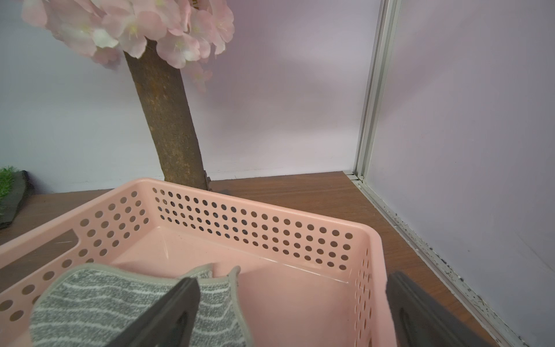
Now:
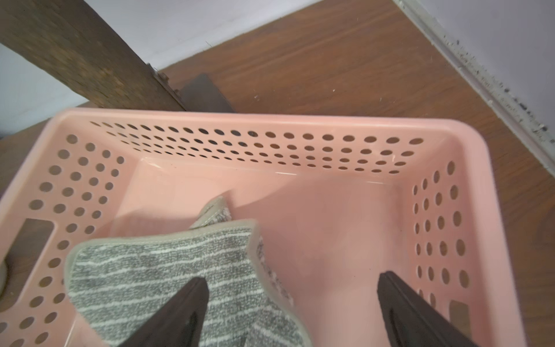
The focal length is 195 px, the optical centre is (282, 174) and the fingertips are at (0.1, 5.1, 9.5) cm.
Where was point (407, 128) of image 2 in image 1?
[342, 225]
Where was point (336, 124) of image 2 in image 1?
[303, 215]
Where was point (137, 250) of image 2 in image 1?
[123, 285]
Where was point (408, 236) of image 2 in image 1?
[352, 325]
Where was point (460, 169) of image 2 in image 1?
[370, 260]
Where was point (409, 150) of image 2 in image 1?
[347, 243]
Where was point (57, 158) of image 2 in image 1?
[118, 200]
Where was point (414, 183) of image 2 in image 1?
[355, 278]
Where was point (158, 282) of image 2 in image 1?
[125, 317]
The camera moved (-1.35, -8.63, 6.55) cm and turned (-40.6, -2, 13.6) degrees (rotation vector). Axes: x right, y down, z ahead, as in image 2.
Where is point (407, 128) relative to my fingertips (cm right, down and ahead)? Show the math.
Same point in image 1: (342, 225)
Lens distortion: small, but non-square pixels can throw off triangulation
Depth by eye: about 11.9 cm
Right of the camera: about 7.6 cm
Down from the camera: about -2.6 cm
From the fingertips = (right, down, depth) - fingertips = (7.6, -2.6, 11.9) - (0.1, 5.1, 9.5) = (7.5, -7.7, 2.4) cm
Would closing now pinch that exact spot? no
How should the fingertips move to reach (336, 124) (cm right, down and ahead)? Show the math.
Same point in image 1: (303, 215)
Lens distortion: small, but non-square pixels can throw off triangulation
Depth by eye: about 12.8 cm
Right of the camera: about 3.5 cm
Down from the camera: about -3.1 cm
From the fingertips = (right, down, depth) - fingertips = (3.5, -3.1, 12.8) - (0.1, 5.1, 9.5) = (3.4, -8.2, 3.3) cm
Would closing now pinch that exact spot? no
